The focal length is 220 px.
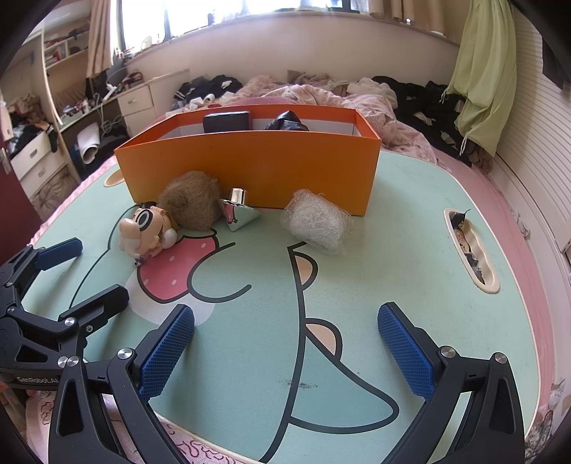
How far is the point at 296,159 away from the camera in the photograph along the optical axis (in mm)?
146

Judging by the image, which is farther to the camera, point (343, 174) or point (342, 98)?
point (342, 98)

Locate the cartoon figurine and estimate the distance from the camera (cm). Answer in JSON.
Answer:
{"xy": [148, 232], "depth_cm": 12.6}

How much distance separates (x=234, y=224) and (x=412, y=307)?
0.137 meters

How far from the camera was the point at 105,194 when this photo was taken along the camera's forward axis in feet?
0.752

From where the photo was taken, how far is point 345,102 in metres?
0.552

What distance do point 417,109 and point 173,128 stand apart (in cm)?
113.5

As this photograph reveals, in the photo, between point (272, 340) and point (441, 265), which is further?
point (441, 265)

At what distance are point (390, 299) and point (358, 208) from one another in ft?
0.260

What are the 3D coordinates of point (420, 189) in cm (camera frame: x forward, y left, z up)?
(21.4, -15.3, 6.1)

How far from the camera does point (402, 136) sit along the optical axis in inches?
23.12

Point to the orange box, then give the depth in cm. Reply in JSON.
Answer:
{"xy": [249, 168], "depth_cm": 15.5}

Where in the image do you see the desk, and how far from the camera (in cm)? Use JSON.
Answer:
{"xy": [392, 256], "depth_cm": 14.6}

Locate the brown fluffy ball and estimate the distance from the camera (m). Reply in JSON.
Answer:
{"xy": [191, 205], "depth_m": 0.147}

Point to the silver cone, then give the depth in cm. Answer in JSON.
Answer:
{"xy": [237, 214], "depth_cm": 15.8}

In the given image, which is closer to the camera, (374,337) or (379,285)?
(374,337)

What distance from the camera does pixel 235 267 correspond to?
141 millimetres

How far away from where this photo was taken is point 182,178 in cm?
15.2

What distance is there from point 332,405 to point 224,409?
0.051 metres

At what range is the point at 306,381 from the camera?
91 mm

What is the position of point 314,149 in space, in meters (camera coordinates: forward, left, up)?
(0.138, -0.019, 0.063)

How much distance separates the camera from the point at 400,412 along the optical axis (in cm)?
7.3
